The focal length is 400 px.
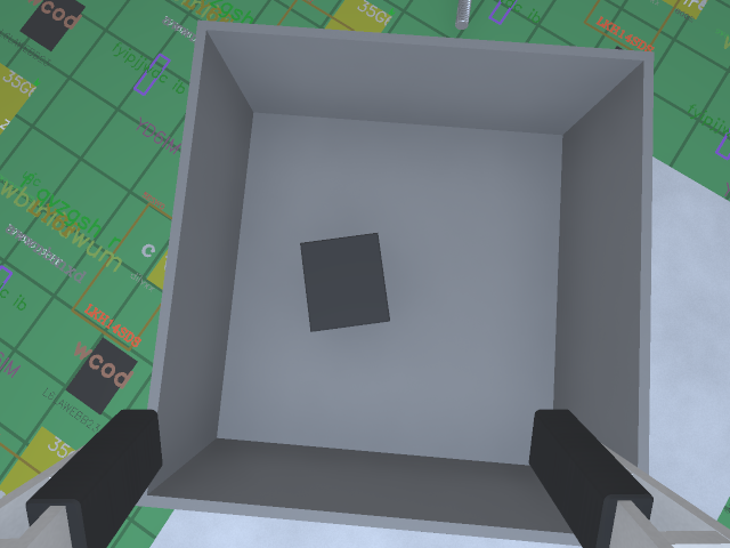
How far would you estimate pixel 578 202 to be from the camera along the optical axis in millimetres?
213

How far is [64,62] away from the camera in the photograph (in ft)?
0.825

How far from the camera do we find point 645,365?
0.156 meters

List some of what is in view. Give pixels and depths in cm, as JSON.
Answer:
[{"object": "bin", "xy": [470, 263], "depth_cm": 23.2}, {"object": "block", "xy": [345, 282], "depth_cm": 19.4}]

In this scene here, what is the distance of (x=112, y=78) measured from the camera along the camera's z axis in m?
0.250

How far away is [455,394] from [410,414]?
0.028 metres

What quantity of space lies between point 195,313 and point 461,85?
16.7cm

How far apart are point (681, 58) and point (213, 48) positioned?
0.274m

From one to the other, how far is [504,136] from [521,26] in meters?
0.075

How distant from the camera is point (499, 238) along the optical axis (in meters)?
0.233

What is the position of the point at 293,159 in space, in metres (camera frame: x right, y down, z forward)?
(-0.042, -0.068, 0.239)

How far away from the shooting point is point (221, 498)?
0.156 meters

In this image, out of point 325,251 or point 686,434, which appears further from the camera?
point 686,434

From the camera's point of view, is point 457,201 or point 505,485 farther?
point 457,201

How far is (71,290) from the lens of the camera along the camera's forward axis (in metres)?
0.237

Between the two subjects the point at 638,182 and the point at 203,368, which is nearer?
the point at 638,182

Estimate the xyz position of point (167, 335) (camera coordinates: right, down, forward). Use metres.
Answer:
(-0.078, 0.024, 0.159)

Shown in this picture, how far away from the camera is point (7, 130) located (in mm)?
247
